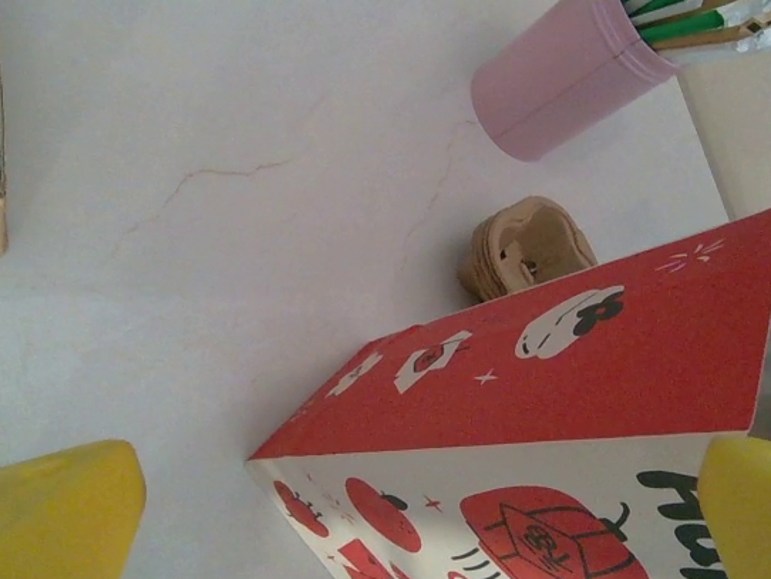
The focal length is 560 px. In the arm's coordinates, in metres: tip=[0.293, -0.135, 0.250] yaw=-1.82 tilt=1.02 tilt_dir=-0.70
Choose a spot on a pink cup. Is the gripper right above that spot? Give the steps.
Pink cup: at (582, 63)
Going straight down, the gripper lands at: (139, 495)
Gap right in the picture ≈ 0.236 m
Gap up in the picture ≈ 0.304 m
Picture right, in the arm's axes = (cos(yaw), sin(yaw)) = (cos(-1.82), sin(-1.82)) = (-0.247, -0.969)
Picture up, in the arm's axes = (-sin(yaw), cos(yaw)) = (0.969, -0.247)
Move = gap right · picture right + gap up · picture up = 0.236 · (-0.247, -0.969) + 0.304 · (0.969, -0.247) = (0.236, -0.304) m
New position = tip + move = (0.293, -0.135) + (0.236, -0.304) = (0.529, -0.439) m
Distance to move = √(0.236² + (-0.304)²) = 0.385 m
Lined up (within 0.02 m)? 0.385 ≥ 0.02, so no
